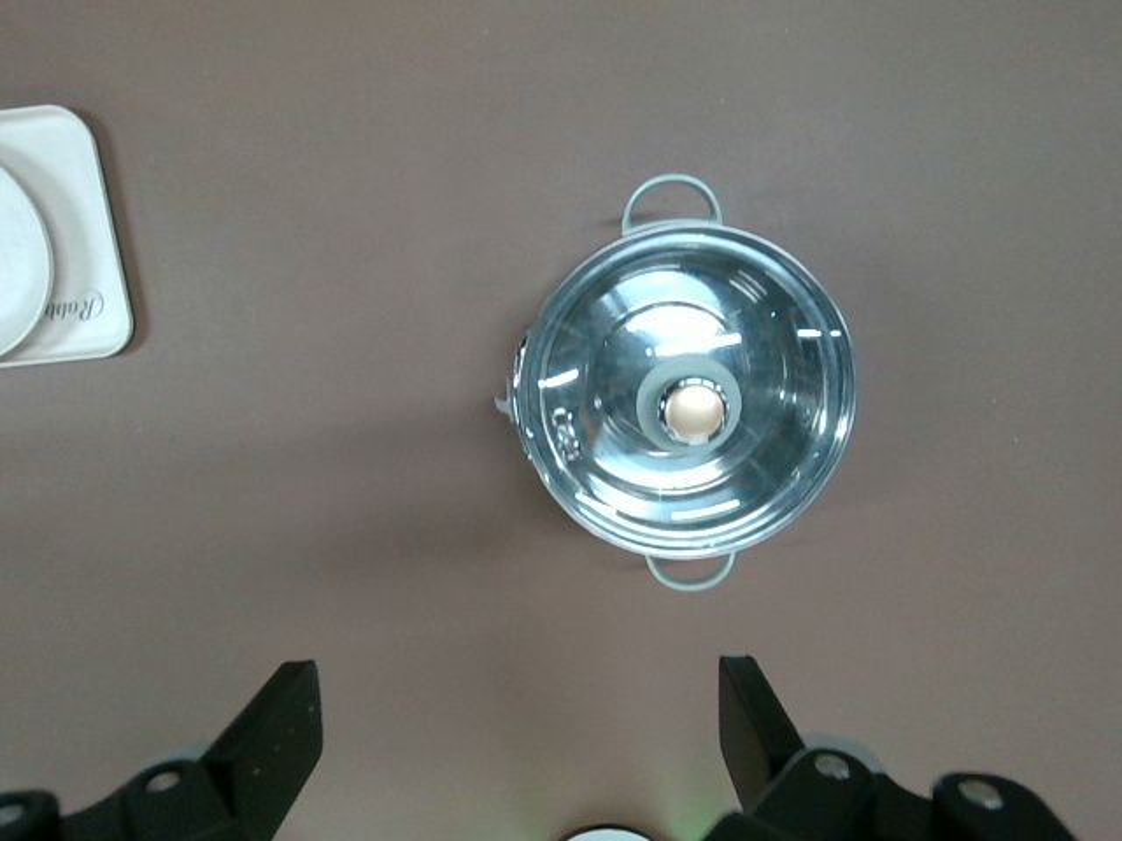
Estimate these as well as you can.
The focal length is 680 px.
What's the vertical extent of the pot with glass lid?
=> 18.9 centimeters
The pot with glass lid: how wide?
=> 23.9 centimeters
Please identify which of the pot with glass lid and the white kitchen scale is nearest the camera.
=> the pot with glass lid
